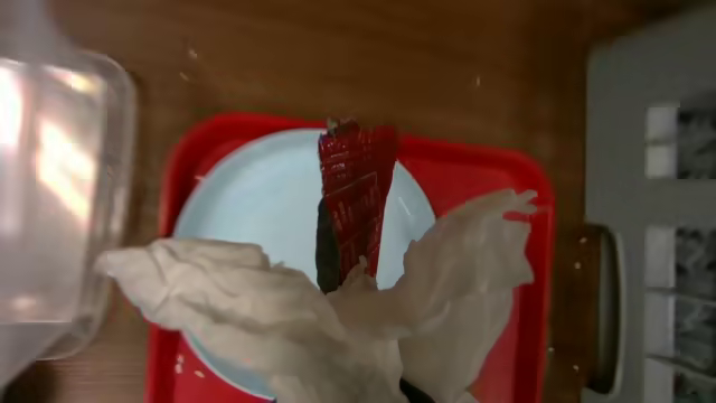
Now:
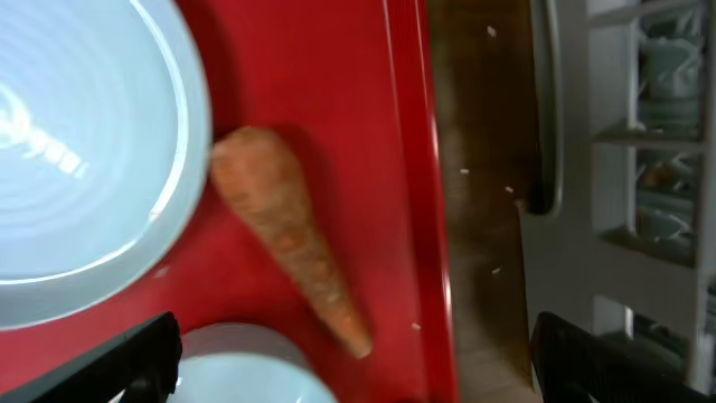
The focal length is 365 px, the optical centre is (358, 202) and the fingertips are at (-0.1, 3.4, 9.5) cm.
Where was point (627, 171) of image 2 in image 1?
[667, 385]
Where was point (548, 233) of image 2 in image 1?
out of view
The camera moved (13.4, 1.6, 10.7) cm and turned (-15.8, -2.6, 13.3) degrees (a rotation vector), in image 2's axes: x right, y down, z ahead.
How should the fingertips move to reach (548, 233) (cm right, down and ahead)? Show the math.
In image 1: out of view, so can't triangulate
Estimated depth: about 21.6 cm
Right of the camera: about 11.4 cm
Down from the camera: about 1.8 cm
Offset = (right, down, depth) - fingertips = (11.4, 1.8, 21.6) - (-0.1, 3.4, 9.5) = (11.5, -1.6, 12.1) cm
Would the fingertips close on that exact spot? no
